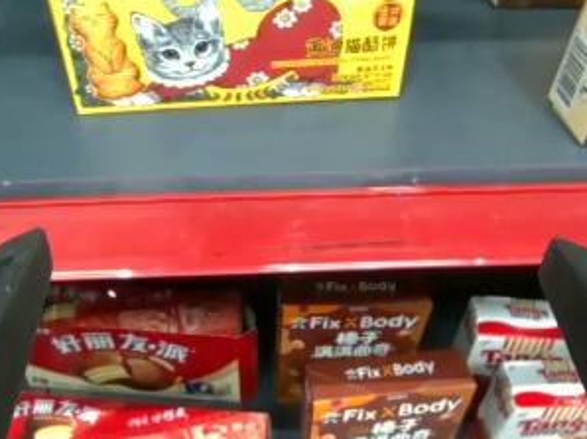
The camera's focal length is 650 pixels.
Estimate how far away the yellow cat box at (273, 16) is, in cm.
33.4
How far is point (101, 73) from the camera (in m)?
0.335
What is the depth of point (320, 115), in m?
0.363
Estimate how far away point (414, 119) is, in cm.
36.5
